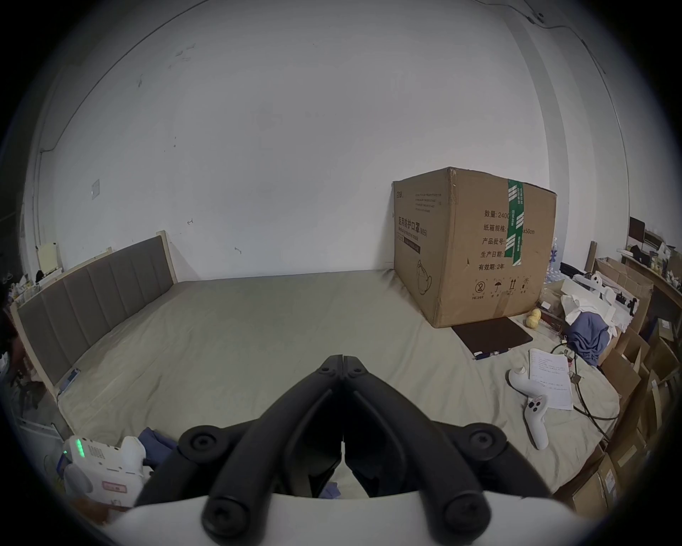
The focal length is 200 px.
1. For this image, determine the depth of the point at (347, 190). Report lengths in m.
1.030 metres.
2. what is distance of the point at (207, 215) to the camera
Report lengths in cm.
Approximately 103.6 centimetres.
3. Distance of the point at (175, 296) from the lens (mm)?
About 923 millimetres from the camera.
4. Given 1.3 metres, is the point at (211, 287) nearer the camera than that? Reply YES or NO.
YES
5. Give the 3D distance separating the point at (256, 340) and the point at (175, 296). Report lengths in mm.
781 millimetres
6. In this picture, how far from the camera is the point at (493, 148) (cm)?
I'd estimate 89.4 centimetres.
